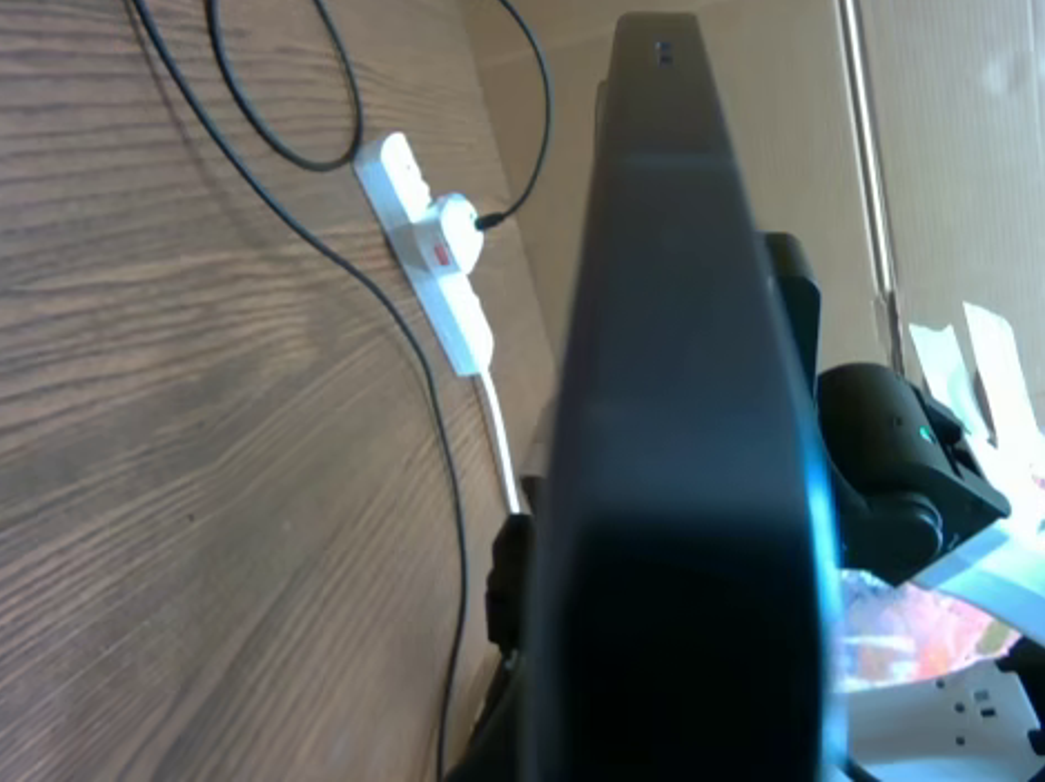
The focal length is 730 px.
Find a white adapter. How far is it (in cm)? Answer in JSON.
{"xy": [437, 239], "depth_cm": 53.8}
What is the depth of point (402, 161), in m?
0.55
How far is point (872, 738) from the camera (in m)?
0.42
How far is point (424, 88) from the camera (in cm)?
69.0
